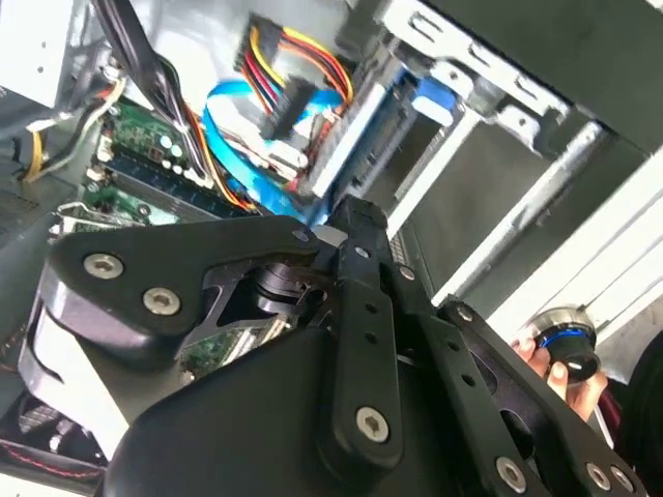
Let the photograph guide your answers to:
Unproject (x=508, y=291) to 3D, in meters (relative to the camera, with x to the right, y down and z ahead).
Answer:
(0.086, 0.022, 0.197)

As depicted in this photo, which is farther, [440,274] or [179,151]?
[179,151]

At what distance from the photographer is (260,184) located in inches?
6.12

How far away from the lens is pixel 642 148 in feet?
0.520

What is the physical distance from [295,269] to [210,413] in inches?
2.01

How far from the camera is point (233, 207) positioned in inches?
13.28

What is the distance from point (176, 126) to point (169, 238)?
200mm

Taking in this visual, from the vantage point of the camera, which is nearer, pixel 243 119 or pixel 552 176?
pixel 552 176

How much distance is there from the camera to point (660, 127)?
155 mm

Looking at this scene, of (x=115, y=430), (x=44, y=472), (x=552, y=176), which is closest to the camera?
(x=115, y=430)

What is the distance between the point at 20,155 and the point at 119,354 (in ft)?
1.192

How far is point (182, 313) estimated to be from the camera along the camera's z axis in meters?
0.070

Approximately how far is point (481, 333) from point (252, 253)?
0.065m

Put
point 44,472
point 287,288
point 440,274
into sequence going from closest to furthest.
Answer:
1. point 287,288
2. point 440,274
3. point 44,472

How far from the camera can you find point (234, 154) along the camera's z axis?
157mm

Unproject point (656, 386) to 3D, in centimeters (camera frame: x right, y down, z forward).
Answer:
(47.5, 20.4, 59.0)

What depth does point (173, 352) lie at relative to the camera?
0.068 meters

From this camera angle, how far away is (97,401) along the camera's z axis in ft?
0.207

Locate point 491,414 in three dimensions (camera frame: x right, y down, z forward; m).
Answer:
(0.031, 0.032, 0.077)

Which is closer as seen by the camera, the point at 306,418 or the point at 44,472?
the point at 306,418

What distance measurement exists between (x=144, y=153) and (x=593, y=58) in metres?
0.302

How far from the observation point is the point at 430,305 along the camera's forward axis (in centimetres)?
11.5

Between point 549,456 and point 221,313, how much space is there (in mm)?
81
